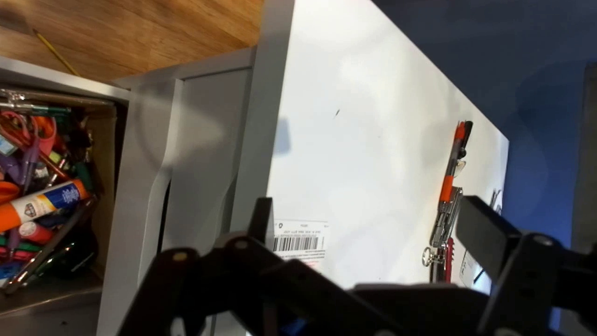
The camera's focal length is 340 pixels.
<question>The card at (302,241) is how far from the white desk at (355,163)? In cm, please.</question>
<answer>8.6</answer>
<question>What's the camera depth reading for the white desk at (355,163)? In cm, please.</question>
<answer>29.4</answer>
<question>Relative to the camera, is the point at (546,209) nearer than the card at (302,241)? (yes/no)</question>
<answer>No</answer>
<question>closer one? the point at (305,14) / the point at (455,17)</question>
<answer>point at (305,14)</answer>
